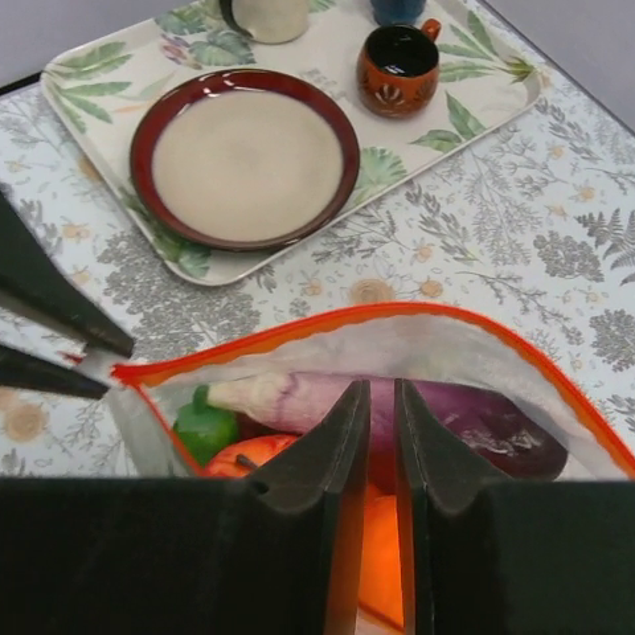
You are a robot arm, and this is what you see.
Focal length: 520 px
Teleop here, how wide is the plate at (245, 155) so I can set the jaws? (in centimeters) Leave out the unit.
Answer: 20
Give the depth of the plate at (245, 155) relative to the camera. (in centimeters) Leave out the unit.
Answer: 48
